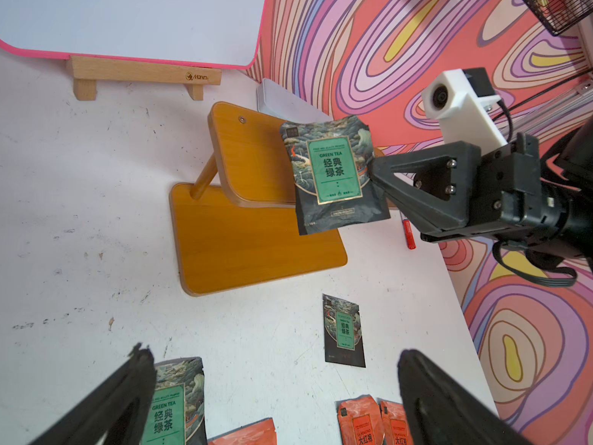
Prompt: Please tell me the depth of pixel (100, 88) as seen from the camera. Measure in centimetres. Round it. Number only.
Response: 30

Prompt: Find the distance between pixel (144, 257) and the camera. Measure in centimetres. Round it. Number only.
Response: 26

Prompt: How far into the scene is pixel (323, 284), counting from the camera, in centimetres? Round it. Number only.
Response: 42

